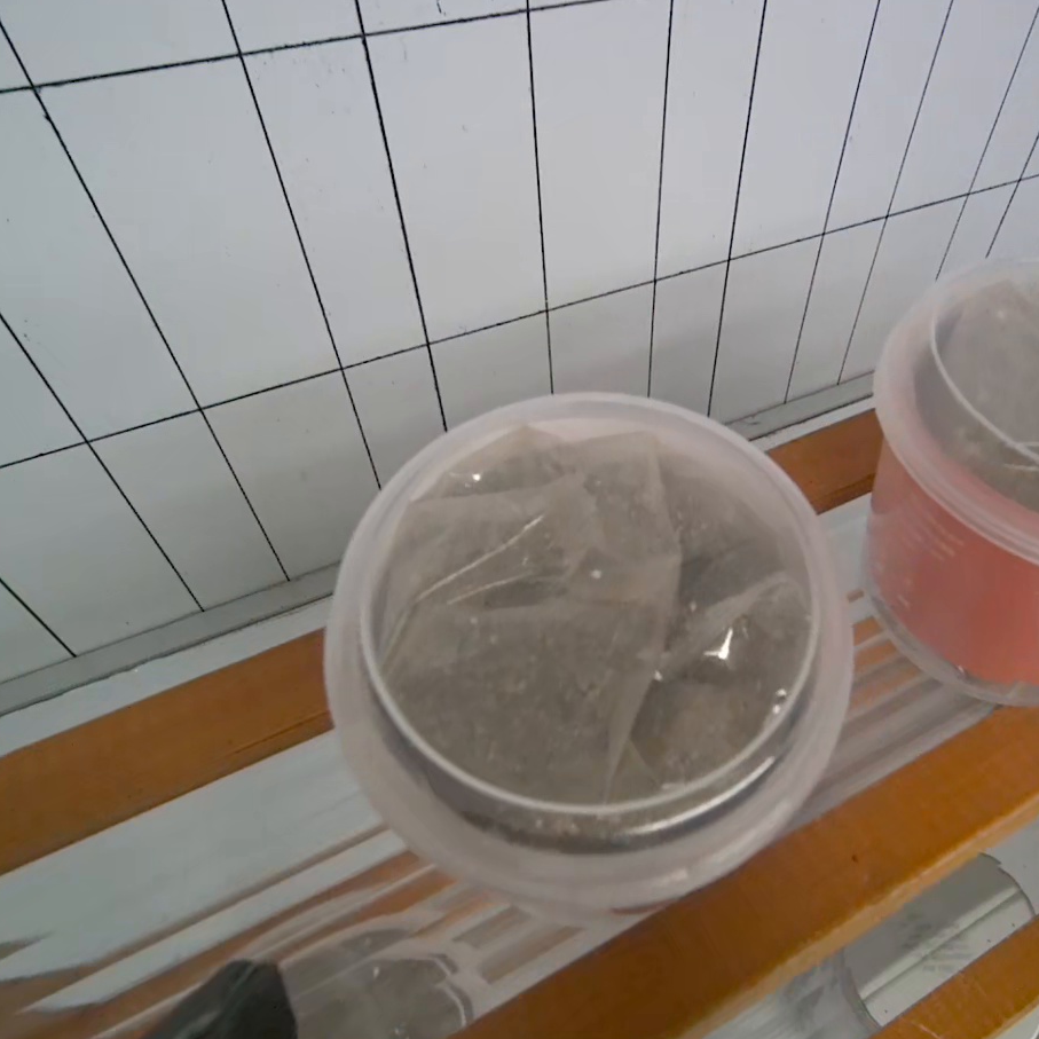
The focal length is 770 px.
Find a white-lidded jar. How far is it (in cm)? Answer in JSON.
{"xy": [588, 638], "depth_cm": 11.1}
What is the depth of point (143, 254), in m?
0.35
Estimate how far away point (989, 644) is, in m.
0.16
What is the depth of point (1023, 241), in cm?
64.9
